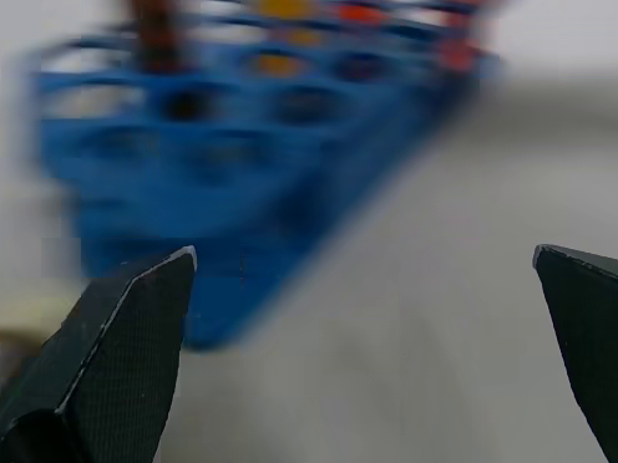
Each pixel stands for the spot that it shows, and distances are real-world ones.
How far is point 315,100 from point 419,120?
0.063 m

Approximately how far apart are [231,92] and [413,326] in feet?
0.314

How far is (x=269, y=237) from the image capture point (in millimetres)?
156

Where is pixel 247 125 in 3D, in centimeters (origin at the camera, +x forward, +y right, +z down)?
(14.9, -1.9, -3.2)

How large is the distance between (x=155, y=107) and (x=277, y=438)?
0.379ft

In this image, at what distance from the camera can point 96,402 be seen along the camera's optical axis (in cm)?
6.2

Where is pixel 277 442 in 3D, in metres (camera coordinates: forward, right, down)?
(0.120, -0.008, 0.051)

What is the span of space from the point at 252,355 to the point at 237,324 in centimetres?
1.1

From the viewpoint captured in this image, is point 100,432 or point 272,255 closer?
point 100,432

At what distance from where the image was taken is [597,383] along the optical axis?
80 mm

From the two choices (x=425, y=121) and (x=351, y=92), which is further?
(x=425, y=121)

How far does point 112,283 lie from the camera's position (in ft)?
0.244

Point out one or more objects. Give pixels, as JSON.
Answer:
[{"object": "rack", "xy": [233, 168]}]

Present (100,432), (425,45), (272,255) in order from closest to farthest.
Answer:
(100,432), (272,255), (425,45)

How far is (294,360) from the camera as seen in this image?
0.452ft

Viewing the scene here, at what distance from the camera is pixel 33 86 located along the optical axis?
0.176m

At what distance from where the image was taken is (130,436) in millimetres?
69

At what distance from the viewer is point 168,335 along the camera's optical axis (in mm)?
86
